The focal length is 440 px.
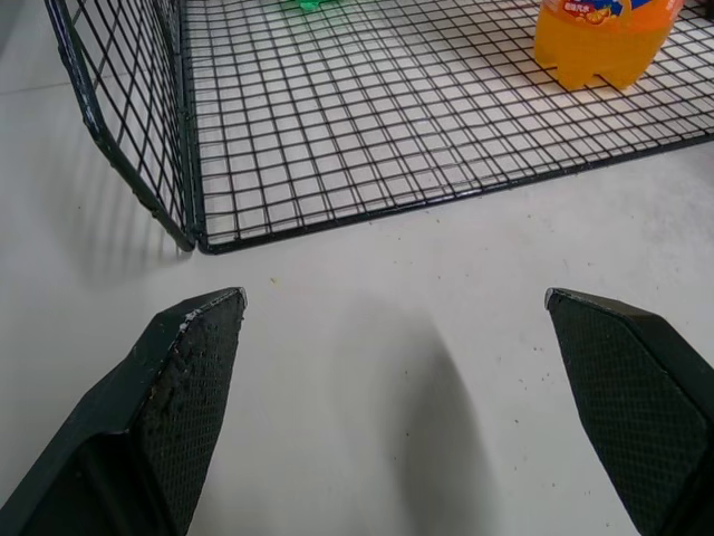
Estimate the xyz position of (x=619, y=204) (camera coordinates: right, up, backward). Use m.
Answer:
(0.105, 0.026, -0.174)

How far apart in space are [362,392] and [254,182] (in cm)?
10.5

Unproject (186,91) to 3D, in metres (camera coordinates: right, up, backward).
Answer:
(-0.092, 0.097, -0.235)

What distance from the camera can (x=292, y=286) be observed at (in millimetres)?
153

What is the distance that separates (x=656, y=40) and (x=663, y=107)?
0.103ft

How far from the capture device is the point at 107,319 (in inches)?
5.80

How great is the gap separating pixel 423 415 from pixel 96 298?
118mm

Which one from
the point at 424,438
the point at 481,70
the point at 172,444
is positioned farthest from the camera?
the point at 481,70

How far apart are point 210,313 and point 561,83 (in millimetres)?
218

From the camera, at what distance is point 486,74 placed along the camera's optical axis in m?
0.235

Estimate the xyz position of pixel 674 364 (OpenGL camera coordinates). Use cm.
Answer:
(4.6, -1.4, -6.3)

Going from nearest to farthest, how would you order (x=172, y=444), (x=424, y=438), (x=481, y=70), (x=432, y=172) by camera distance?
(x=172, y=444), (x=424, y=438), (x=432, y=172), (x=481, y=70)

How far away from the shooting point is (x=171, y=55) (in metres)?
0.250

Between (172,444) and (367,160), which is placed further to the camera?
(367,160)

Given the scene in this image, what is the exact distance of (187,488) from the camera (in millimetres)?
69

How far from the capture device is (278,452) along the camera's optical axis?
0.118 metres

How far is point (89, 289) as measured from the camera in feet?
0.509

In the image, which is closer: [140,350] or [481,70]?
[140,350]

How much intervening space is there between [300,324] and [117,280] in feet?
0.232

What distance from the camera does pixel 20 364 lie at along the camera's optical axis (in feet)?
0.451

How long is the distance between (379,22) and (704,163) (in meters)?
0.195

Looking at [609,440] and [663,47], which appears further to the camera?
[663,47]

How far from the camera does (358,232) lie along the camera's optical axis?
0.551 feet
